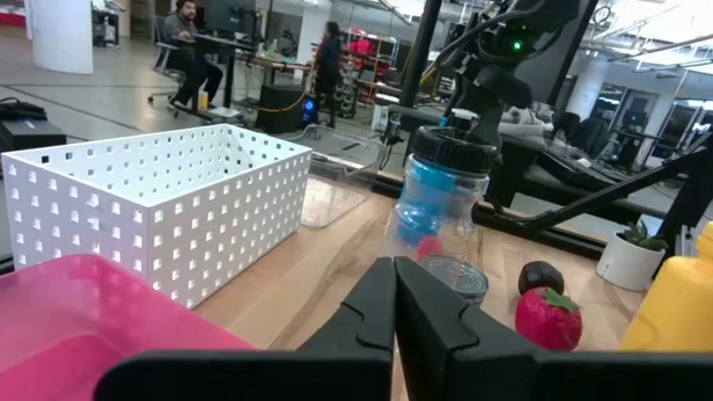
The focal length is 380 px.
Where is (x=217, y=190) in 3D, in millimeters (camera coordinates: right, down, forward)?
(-122, -8, 329)

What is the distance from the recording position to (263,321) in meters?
0.355

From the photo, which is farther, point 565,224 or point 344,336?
point 565,224

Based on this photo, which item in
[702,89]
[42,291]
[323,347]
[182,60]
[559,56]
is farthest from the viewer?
[702,89]

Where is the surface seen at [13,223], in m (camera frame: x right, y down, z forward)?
(-0.288, 0.019, 0.314)

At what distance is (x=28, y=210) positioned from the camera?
30.0 centimetres

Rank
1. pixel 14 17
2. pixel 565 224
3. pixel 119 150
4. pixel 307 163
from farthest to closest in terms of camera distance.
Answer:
pixel 14 17
pixel 565 224
pixel 307 163
pixel 119 150

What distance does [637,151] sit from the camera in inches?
163.92

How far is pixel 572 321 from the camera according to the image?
36.9 cm

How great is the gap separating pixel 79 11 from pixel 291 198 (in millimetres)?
5143

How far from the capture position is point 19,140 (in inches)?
85.80

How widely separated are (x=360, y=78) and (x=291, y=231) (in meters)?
4.419

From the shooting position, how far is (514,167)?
3.322ft

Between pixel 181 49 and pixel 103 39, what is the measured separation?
6.479 ft

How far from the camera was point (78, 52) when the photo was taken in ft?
14.069

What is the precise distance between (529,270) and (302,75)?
469.4 cm

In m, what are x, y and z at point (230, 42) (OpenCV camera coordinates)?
(-1.306, -1.640, 3.905)

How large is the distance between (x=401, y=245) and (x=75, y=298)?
0.853ft

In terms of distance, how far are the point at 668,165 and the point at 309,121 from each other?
14.951 feet

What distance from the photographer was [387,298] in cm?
7.7

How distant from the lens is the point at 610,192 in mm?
680

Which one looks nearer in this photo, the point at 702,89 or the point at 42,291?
the point at 42,291
